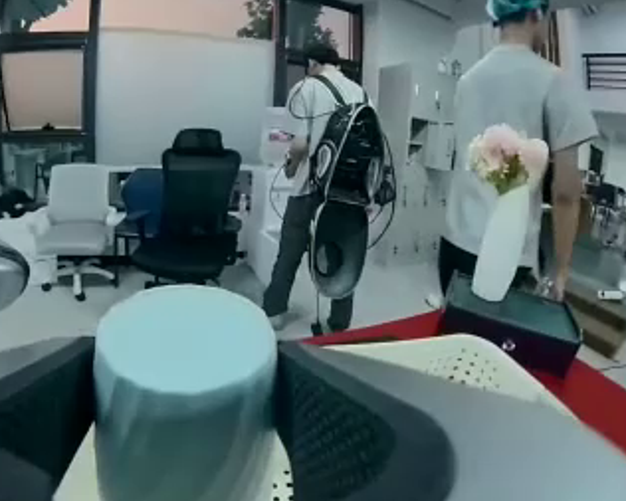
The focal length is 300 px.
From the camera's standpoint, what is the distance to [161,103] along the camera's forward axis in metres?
2.077

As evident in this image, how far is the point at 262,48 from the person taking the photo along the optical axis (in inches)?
93.63

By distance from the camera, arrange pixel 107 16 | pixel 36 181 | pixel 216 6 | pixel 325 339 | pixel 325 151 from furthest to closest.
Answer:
1. pixel 216 6
2. pixel 36 181
3. pixel 107 16
4. pixel 325 151
5. pixel 325 339

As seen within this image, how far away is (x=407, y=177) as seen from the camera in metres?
2.726

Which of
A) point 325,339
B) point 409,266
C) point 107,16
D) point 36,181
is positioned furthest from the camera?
point 409,266

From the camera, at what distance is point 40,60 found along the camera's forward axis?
1410 mm

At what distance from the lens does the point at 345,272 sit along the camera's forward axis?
1.517m

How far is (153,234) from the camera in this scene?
1.673 meters

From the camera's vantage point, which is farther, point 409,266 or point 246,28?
point 409,266

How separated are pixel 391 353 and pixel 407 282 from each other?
2516 millimetres

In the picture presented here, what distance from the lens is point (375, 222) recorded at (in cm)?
287.6

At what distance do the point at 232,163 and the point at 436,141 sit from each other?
6.333 feet

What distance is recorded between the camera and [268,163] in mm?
2206

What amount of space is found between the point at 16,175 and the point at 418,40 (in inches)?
167.60

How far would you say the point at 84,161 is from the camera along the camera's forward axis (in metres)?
1.908

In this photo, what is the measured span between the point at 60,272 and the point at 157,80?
178.0 centimetres

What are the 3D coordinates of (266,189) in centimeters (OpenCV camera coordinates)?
(-32.7, -44.8, 218.1)

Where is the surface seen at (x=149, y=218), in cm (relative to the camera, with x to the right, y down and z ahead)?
(-96.8, -17.4, 161.1)

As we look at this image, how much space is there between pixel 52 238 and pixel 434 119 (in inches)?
128.71

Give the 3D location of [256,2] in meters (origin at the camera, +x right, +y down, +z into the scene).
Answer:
(-0.340, -2.269, 2.214)

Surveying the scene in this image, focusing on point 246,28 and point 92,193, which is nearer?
point 92,193

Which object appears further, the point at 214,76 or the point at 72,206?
the point at 214,76

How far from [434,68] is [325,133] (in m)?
1.958
